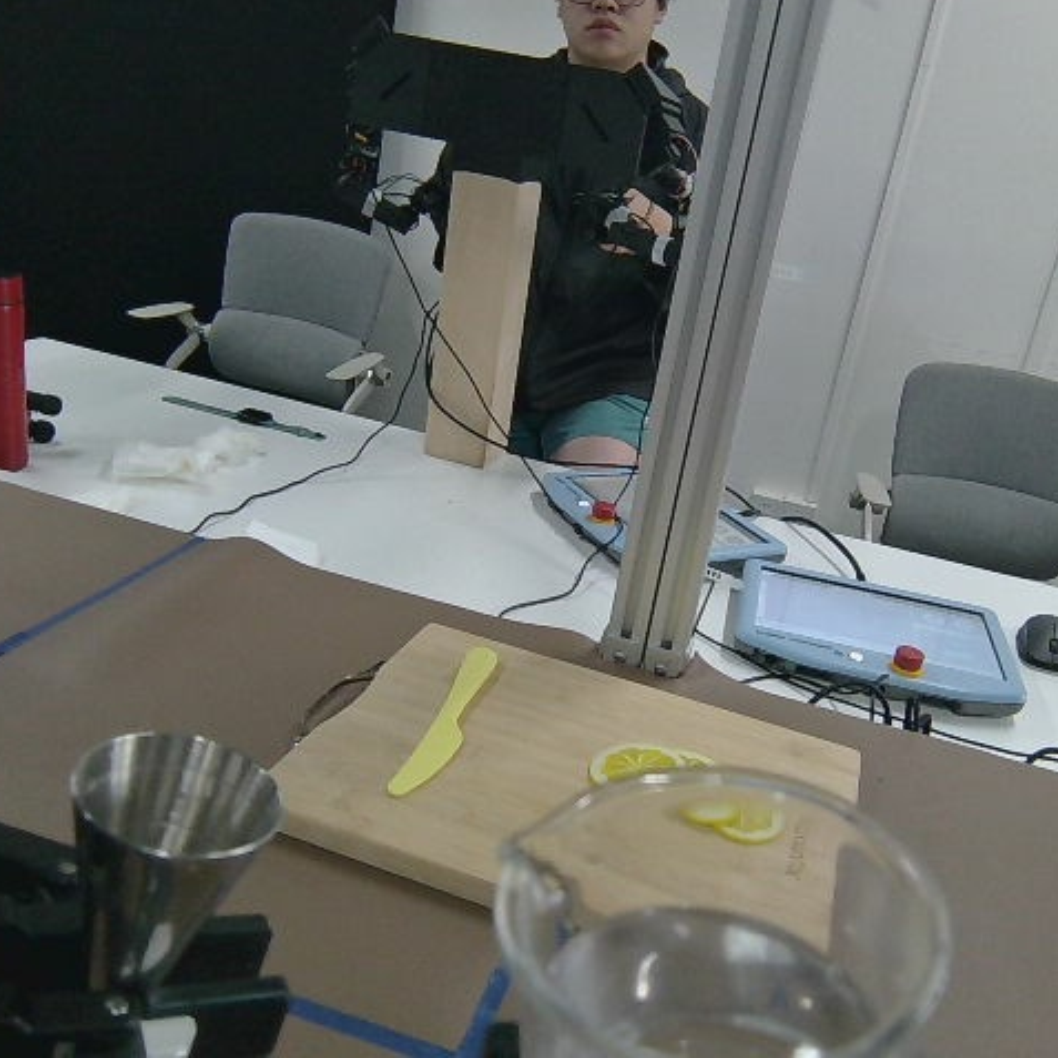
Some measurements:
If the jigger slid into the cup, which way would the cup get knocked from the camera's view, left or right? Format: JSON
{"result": "right"}
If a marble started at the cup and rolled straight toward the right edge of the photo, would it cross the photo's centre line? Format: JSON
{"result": "no"}
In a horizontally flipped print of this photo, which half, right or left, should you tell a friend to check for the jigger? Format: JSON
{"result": "right"}
